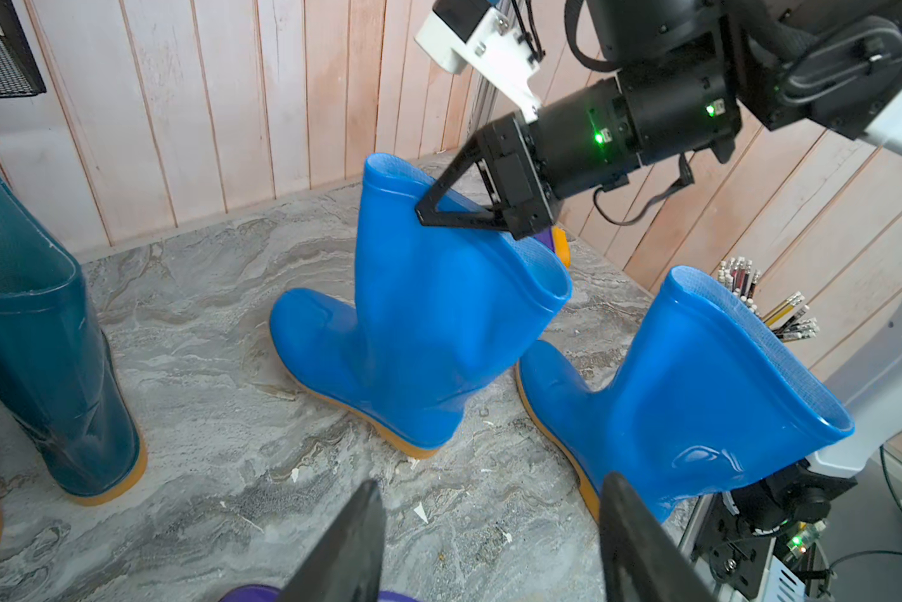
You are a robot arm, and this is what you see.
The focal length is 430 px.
What's the remaining forward stroke to the dark teal boot at (61, 351)?
A: 12.3 cm B: 8.4 cm
A
Quick one: lateral offset from the jaws to the dark teal boot at (61, 351)?
A: left: 23.7 cm B: right: 23.7 cm
A
